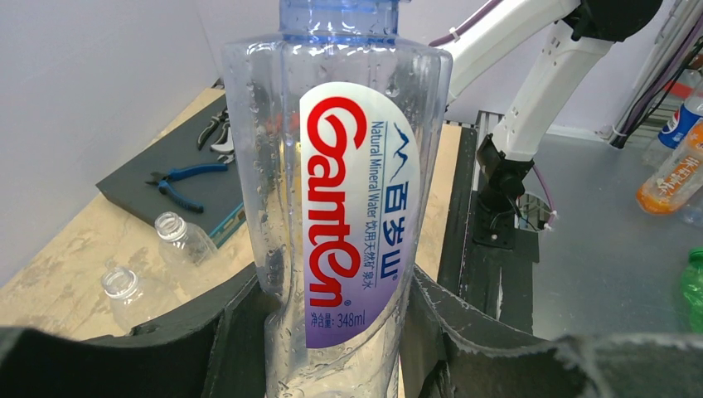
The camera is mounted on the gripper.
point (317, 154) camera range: 0.074m.
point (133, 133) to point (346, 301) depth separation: 0.701m.
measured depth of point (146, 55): 0.782m.
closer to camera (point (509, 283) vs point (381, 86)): Point (381, 86).
